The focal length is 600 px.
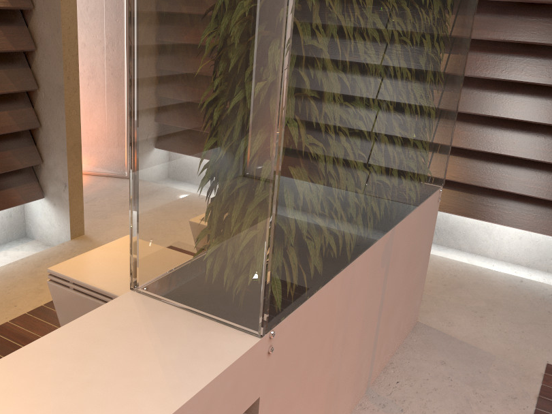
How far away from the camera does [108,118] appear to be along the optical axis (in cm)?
415

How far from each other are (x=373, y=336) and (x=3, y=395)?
1.30 metres

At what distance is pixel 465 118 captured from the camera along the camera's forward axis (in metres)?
3.36

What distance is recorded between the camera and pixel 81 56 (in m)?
4.03

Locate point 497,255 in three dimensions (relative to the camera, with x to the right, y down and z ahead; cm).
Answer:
(128, 28, 355)

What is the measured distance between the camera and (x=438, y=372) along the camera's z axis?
226cm

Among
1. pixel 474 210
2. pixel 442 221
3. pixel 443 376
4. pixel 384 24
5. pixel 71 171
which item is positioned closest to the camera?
pixel 384 24

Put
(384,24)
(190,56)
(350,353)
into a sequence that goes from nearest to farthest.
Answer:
(190,56) < (384,24) < (350,353)

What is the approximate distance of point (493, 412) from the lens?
2.05 m

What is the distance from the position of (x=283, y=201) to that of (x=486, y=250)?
271cm

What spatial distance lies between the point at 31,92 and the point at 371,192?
2.10 metres

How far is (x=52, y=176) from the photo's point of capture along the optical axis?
3.10m

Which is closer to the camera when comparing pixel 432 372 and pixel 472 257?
pixel 432 372

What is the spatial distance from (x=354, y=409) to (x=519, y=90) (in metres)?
2.01

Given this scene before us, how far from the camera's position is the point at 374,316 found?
1971 millimetres

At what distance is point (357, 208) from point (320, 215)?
24 centimetres

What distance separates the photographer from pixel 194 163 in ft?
3.91

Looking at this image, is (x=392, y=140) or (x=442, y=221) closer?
(x=392, y=140)

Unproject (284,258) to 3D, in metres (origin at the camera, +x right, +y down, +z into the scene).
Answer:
(0.02, 0.10, 1.23)

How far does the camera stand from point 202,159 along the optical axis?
3.87ft

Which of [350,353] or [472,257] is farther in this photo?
[472,257]

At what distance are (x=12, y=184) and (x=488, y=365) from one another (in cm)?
237

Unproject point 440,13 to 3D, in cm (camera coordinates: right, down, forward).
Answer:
(48, -57, 182)
